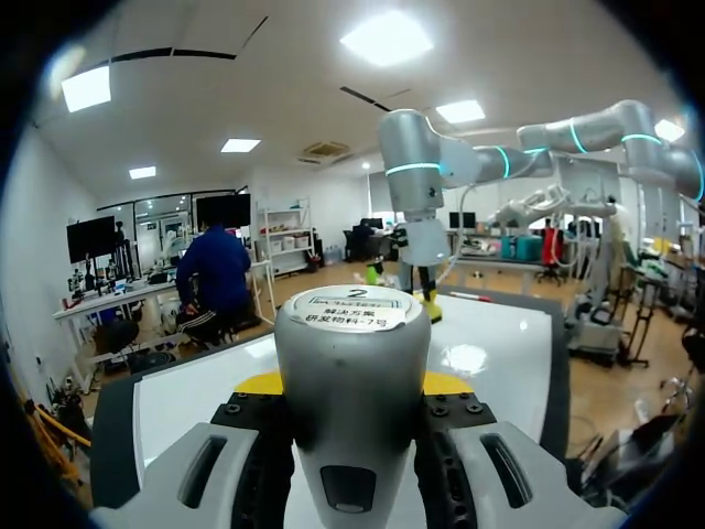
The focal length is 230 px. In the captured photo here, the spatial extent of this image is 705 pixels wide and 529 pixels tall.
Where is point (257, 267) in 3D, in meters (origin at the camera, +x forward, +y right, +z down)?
(1.996, -0.925, -0.051)

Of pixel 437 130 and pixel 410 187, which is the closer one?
pixel 410 187

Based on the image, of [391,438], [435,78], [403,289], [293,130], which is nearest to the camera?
[391,438]

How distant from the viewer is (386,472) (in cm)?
7.6

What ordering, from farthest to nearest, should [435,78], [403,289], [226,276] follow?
[435,78] > [226,276] > [403,289]

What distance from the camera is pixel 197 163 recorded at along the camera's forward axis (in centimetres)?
344.1

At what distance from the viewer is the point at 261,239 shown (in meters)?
4.762

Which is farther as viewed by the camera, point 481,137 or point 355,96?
point 481,137

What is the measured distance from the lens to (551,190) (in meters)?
1.023

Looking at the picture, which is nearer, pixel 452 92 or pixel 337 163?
pixel 452 92

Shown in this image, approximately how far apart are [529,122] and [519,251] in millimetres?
2877

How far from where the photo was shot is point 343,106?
248.1 cm

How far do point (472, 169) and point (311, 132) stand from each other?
12.153ft

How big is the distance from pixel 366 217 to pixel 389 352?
6499 millimetres

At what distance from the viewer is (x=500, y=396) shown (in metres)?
0.273

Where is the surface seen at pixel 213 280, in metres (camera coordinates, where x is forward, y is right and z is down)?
(1.429, -1.032, 0.054)

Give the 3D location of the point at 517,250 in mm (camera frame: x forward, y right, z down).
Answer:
(1342, 1099, -153)

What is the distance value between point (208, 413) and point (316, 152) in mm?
4844

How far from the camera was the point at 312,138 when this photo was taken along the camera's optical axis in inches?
137.65

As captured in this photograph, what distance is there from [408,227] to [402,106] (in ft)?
10.046

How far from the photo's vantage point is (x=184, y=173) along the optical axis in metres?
3.715

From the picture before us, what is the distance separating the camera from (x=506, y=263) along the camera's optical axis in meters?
1.327

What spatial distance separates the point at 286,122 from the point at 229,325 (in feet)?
9.347
